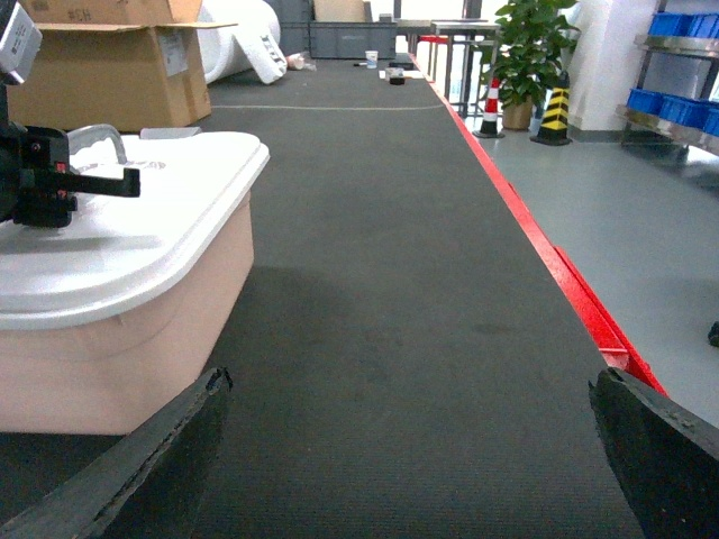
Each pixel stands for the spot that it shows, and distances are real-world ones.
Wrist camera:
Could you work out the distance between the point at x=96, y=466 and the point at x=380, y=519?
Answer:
10.5 in
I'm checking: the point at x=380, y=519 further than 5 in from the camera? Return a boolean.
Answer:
true
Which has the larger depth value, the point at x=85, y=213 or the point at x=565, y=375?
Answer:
the point at x=565, y=375
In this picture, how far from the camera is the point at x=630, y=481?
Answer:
3.4 in
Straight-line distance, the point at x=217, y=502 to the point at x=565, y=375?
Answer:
12.1 in
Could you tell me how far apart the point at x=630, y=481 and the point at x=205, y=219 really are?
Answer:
12.1 in
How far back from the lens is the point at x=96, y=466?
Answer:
2.8 in
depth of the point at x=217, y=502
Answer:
12.1 in
